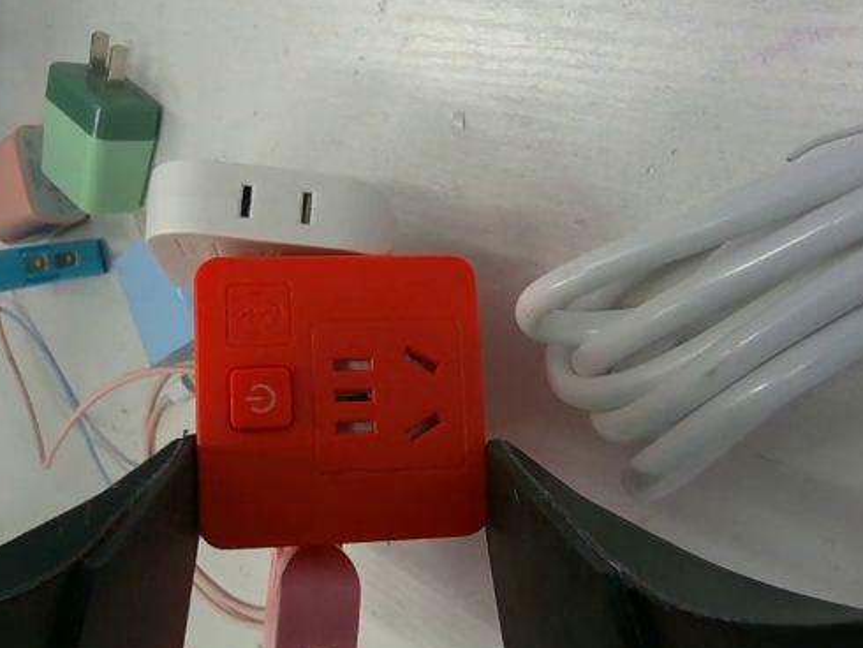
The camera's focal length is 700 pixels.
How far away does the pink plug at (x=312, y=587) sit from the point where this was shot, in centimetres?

13.3 centimetres

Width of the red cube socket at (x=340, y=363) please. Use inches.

2.2 inches

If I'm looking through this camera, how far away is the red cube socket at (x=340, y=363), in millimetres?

137 millimetres

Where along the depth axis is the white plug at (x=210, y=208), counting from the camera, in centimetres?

14.7 centimetres

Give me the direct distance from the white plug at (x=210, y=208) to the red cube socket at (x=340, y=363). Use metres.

0.044 metres

